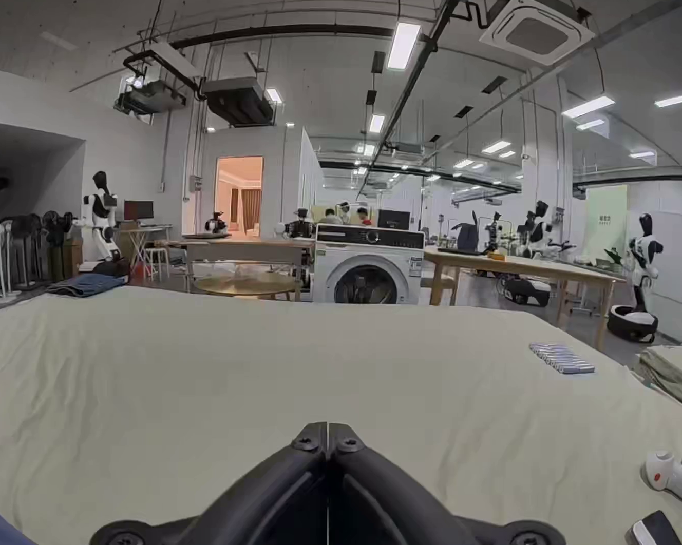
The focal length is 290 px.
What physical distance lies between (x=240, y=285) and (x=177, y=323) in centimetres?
117.3

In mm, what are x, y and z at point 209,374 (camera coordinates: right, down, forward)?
(-244, 188, 484)

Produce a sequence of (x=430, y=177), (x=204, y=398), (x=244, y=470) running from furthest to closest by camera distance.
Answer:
(x=430, y=177) > (x=204, y=398) > (x=244, y=470)

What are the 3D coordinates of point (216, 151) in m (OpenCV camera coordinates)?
(-2.858, -2.906, 6.114)

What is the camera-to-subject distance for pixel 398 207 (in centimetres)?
845.1

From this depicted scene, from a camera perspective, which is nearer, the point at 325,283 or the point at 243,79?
the point at 325,283

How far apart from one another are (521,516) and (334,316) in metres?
0.744

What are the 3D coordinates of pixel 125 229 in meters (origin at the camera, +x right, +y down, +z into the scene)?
(-3.681, -0.829, 4.107)

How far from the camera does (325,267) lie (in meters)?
1.573

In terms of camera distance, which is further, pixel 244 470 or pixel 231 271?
pixel 231 271

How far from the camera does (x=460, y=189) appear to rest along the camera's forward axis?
8.152 m

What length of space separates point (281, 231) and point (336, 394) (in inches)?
106.61

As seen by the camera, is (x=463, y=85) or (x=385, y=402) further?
(x=463, y=85)

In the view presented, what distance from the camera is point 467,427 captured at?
1.258 ft

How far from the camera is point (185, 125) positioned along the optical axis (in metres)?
5.320

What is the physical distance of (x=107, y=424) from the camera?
0.293 metres

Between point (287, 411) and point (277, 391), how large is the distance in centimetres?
6.2

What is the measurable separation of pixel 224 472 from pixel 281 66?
341.40 inches

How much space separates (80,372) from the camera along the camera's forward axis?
1.273ft

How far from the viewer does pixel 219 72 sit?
5.213 meters

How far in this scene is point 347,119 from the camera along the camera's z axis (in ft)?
28.463

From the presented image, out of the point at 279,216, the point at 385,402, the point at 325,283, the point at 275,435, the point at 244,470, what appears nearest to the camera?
the point at 244,470

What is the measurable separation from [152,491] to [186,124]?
6948 mm
